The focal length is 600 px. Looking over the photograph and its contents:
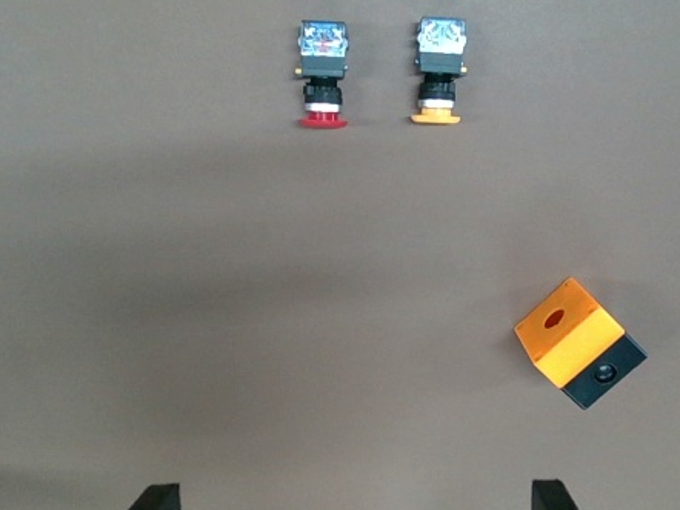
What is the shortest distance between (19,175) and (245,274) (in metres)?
0.199

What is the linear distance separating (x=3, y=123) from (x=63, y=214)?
0.082m

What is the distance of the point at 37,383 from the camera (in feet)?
1.878

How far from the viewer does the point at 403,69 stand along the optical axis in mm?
477

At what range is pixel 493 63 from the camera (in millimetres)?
472

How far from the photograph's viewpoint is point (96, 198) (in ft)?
1.700

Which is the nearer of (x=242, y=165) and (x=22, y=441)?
(x=242, y=165)

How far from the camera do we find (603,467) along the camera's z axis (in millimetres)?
581

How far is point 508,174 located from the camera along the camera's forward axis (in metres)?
0.498

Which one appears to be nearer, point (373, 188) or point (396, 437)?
point (373, 188)

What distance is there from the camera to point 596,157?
489 mm

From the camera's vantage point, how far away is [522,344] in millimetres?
543

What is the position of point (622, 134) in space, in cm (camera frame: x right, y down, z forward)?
(23.7, -10.2, 48.3)

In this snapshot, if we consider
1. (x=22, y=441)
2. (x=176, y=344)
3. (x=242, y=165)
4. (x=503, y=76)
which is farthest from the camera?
(x=22, y=441)

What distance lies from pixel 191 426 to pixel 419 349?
0.760ft

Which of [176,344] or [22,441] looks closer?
[176,344]

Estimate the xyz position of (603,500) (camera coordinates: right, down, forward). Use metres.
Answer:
(0.277, 0.259, 0.593)

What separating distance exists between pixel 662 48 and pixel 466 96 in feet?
0.532

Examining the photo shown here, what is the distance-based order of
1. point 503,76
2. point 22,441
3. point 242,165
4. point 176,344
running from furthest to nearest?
point 22,441, point 176,344, point 242,165, point 503,76

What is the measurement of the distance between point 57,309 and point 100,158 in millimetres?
145

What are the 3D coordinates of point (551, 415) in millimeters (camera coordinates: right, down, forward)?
(209, 159, 565)

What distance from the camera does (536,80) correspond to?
47.4 centimetres

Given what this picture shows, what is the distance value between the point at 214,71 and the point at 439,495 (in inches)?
17.93
